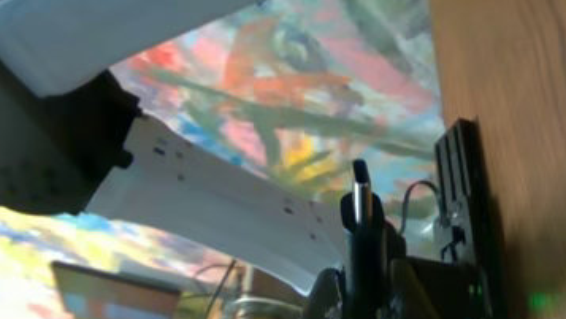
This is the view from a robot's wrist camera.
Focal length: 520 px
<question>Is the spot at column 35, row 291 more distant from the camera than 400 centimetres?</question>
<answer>No</answer>
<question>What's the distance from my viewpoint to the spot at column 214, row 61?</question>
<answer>Roughly 105.3 centimetres from the viewpoint.</answer>
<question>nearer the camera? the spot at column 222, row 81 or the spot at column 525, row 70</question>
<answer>It looks like the spot at column 525, row 70 is nearer.</answer>
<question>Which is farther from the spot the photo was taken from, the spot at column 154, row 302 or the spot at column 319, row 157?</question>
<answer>Looks like the spot at column 154, row 302.</answer>
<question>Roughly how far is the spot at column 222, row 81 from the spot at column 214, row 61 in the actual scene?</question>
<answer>Around 6.3 centimetres, point to point.</answer>
